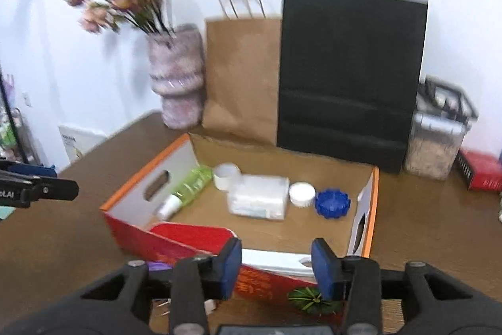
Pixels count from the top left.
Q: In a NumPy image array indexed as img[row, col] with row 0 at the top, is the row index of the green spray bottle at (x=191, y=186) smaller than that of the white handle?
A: Yes
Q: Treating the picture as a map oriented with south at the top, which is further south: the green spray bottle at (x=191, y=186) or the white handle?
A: The green spray bottle
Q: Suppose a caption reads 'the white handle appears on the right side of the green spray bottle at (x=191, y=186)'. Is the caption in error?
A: No
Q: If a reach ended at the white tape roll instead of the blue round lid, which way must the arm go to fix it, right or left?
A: Right
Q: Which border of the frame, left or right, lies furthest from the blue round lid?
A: Left
